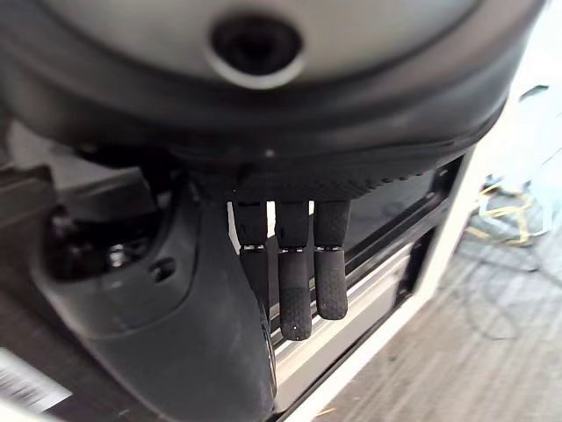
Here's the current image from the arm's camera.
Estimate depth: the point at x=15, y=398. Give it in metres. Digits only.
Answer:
0.157
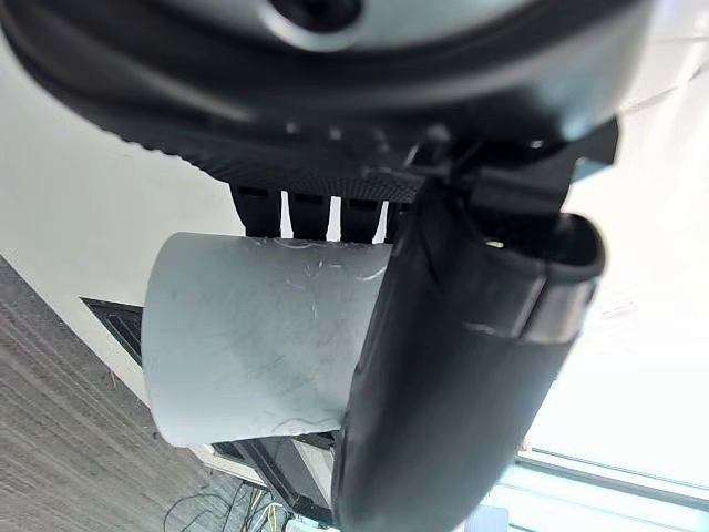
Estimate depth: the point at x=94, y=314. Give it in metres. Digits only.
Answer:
0.600
